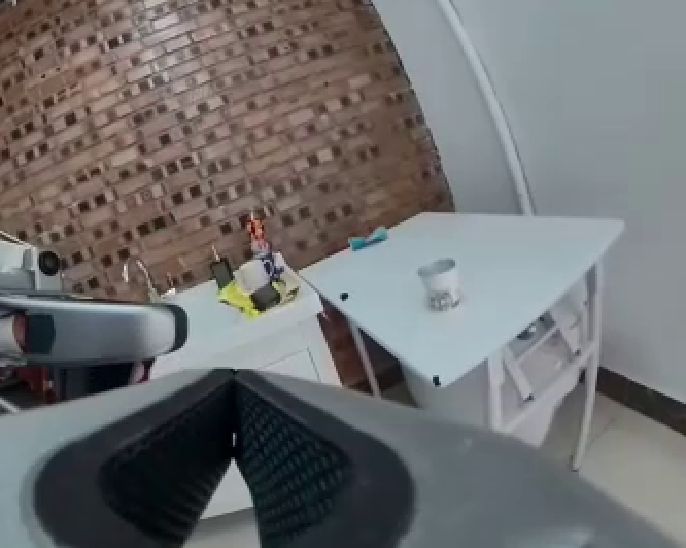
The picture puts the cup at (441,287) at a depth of 23.9 in.
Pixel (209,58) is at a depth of 37.9 in.
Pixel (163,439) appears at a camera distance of 2.7 in.
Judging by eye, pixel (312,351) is 34.0 in from the camera.
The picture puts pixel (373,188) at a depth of 52.3 in.
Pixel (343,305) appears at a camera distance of 31.9 in.
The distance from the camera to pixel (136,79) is 34.3 in.
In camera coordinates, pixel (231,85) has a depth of 40.2 in.
